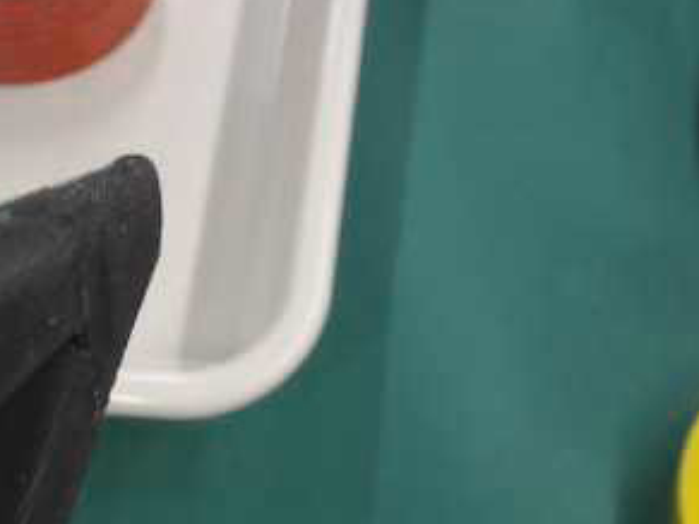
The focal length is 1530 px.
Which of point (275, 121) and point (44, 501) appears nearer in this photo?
point (44, 501)

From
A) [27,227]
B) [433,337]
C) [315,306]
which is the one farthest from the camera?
[433,337]

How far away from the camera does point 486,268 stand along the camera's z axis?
40.6 cm

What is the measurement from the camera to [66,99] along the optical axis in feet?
1.433

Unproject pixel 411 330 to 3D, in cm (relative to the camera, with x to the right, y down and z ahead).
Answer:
(1.6, 1.8, 39.9)

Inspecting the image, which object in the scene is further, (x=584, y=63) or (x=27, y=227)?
(x=584, y=63)

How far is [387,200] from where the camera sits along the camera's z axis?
417 mm

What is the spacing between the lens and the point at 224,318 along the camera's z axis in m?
0.403

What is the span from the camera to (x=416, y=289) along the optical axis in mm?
404

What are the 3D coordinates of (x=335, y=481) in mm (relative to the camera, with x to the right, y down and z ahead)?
(-3, 54, 382)

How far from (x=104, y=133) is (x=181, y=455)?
0.323ft

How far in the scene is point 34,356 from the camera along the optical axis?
129 mm

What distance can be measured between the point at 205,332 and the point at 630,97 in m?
0.136

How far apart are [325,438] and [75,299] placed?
25.2 cm

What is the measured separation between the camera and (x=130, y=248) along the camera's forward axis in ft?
0.513

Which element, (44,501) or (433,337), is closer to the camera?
(44,501)

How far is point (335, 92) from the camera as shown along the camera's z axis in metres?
0.382

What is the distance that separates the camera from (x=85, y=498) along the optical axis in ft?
1.259

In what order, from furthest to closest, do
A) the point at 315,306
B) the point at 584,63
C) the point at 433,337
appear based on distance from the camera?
the point at 584,63
the point at 433,337
the point at 315,306

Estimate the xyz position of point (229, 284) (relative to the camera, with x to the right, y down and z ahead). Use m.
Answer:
(-0.032, 0.006, 0.407)

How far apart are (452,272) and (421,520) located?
0.220 feet

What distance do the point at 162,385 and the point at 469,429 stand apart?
8.0cm

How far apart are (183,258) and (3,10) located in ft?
0.285
